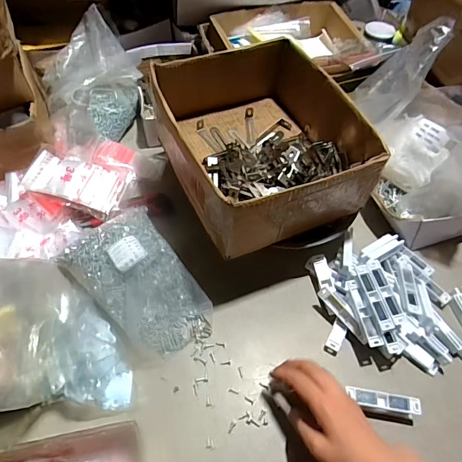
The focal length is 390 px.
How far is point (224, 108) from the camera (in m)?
0.551
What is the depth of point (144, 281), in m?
0.525
